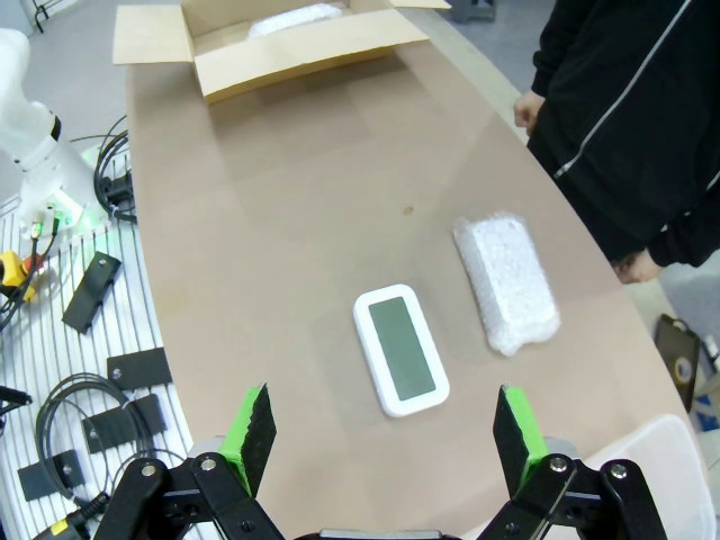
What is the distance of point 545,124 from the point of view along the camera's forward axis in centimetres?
64.7

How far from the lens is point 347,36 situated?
537 millimetres

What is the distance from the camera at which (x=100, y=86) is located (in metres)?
1.989

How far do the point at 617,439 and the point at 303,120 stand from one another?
644 mm

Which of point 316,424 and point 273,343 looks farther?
point 273,343

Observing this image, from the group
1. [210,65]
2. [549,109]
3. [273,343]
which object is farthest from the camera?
[549,109]

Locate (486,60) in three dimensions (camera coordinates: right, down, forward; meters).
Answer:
(0.732, -1.267, 2.058)

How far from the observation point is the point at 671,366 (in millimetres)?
1338

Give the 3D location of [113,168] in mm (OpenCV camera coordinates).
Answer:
(-526, -236, 739)

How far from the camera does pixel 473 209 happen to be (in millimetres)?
549

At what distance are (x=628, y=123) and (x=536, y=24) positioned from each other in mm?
2596

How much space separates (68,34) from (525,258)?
12.553 feet

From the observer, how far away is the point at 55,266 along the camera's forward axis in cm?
65.0

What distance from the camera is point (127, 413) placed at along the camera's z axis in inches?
20.83

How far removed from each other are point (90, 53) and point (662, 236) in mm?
3330

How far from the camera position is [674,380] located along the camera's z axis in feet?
4.307

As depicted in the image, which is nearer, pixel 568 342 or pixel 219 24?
pixel 568 342

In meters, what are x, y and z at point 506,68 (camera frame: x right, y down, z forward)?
(0.849, -1.222, 2.046)

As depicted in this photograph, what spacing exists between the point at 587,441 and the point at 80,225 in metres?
0.921

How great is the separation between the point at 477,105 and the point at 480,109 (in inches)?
0.47

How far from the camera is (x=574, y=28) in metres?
0.548

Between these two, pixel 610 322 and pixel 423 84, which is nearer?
pixel 610 322

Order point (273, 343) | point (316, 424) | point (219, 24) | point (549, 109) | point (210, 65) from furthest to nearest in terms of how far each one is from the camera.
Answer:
point (219, 24)
point (549, 109)
point (210, 65)
point (273, 343)
point (316, 424)
